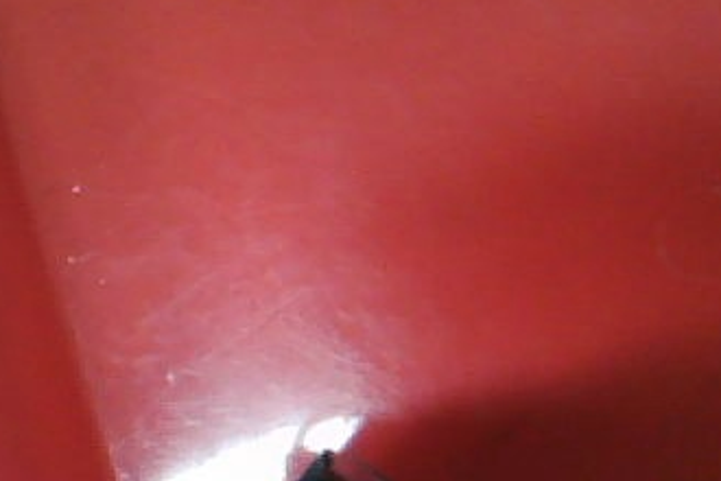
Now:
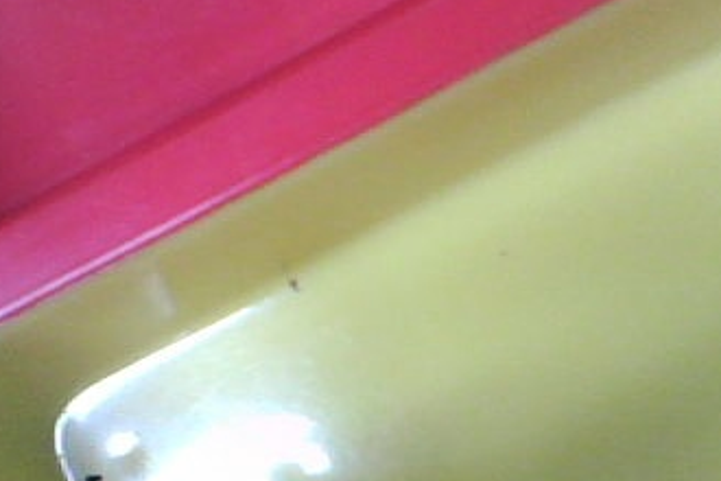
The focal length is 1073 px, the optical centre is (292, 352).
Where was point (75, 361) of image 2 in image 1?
out of view
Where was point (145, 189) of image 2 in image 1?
out of view
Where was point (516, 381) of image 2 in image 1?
out of view
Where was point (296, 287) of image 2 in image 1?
out of view
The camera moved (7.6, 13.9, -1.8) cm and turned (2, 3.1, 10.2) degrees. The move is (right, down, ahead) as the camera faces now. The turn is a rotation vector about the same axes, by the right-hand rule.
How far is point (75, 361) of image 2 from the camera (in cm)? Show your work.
Match in image 1: out of view, so can't triangulate
Depth by eye ≈ 19.3 cm
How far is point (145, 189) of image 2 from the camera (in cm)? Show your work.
Match in image 1: out of view, so can't triangulate
Depth by eye ≈ 17.2 cm
